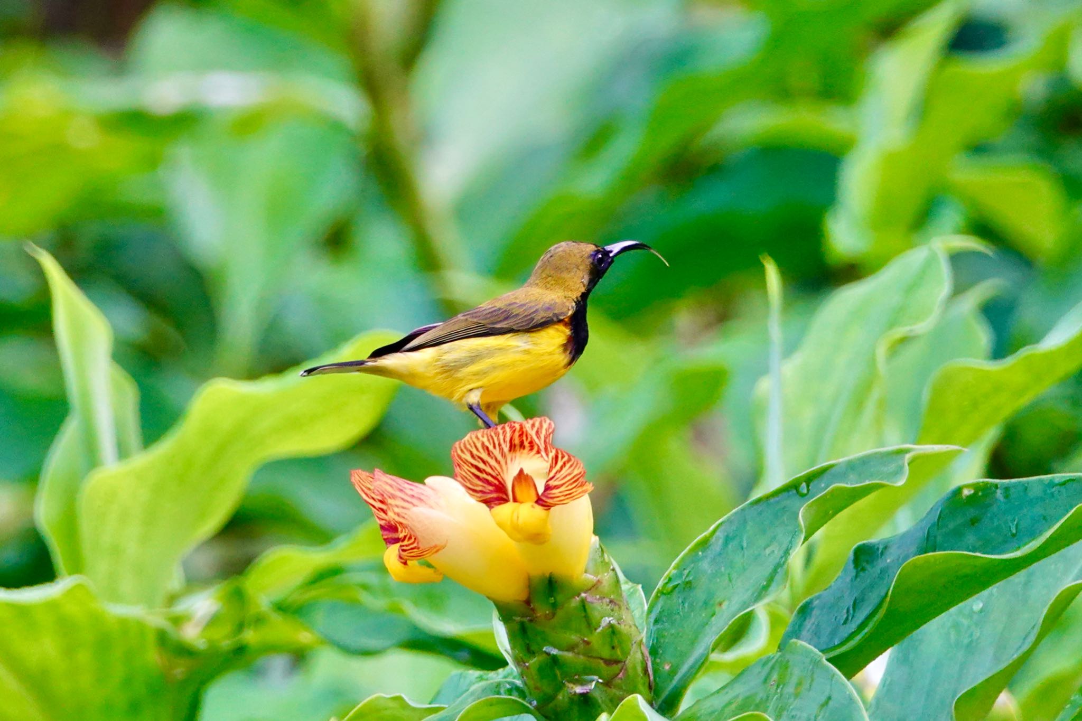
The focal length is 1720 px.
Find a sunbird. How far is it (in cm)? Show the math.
Pixel: (502, 334)
Edges: (301, 373), (658, 256)
Apparent span = √((658 - 301)² + (373 - 256)²) = 376 px
True span ≈ 11.0 cm
Distance from the camera = focal length · true span / apparent span = 1720 · 11.0 / 376 = 50.3 cm
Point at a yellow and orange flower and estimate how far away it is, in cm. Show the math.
Pixel: (488, 514)
Edges: (380, 528), (588, 498)
Apparent span = √((588 - 380)² + (528 - 498)²) = 210 px
True span ≈ 5.7 cm
Distance from the camera = focal length · true span / apparent span = 1720 · 5.7 / 210 = 46.7 cm
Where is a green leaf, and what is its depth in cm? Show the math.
Pixel: (86, 417)
Edges: (54, 259), (71, 573)
Apparent span = √((71 - 54)² + (573 - 259)²) = 314 px
True span ≈ 12.1 cm
Distance from the camera = focal length · true span / apparent span = 1720 · 12.1 / 314 = 66.3 cm
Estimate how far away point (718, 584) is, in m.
0.490
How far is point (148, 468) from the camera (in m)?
0.624
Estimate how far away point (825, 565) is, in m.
0.607
